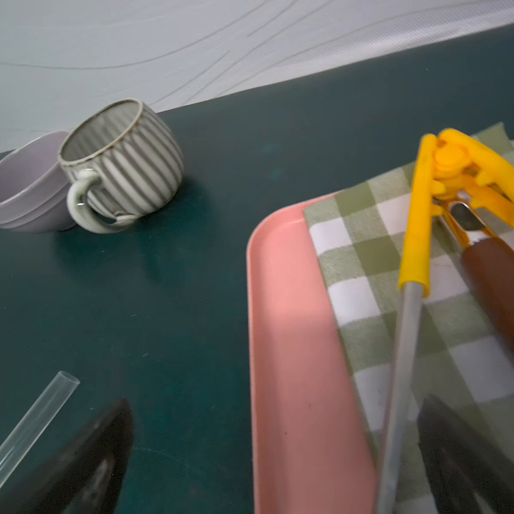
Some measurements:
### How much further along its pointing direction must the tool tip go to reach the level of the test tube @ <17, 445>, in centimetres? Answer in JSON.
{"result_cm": 5.6}

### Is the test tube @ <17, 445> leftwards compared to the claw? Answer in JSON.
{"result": true}

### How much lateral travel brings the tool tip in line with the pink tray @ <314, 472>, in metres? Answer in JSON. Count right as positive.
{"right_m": 0.020}

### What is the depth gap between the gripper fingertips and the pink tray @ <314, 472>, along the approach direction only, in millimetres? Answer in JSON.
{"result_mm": 18}

